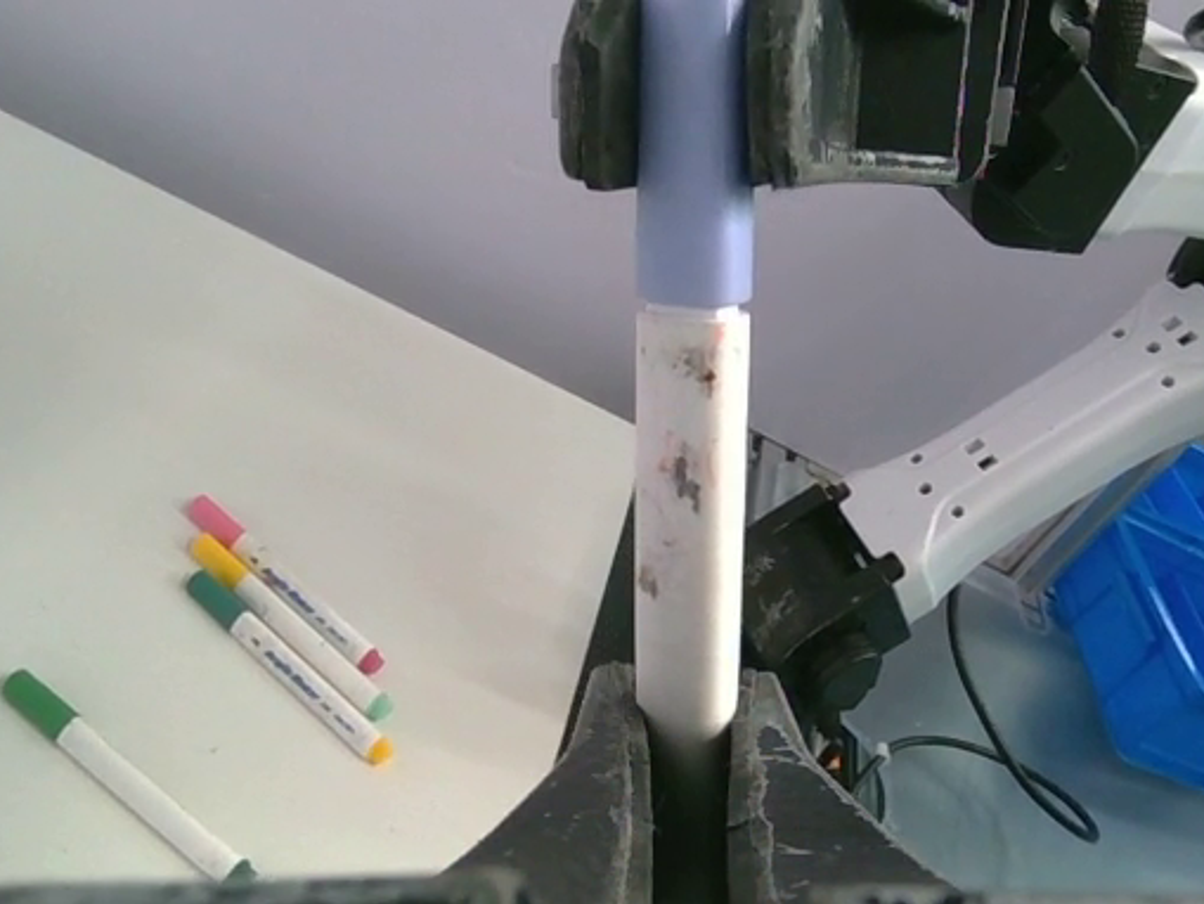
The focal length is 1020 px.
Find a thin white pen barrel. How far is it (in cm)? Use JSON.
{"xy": [687, 341], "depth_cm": 10.1}
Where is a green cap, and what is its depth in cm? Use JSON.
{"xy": [46, 711], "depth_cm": 38.5}
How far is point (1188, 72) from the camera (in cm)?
31.4
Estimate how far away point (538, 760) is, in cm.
49.2
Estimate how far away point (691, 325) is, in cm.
10.0
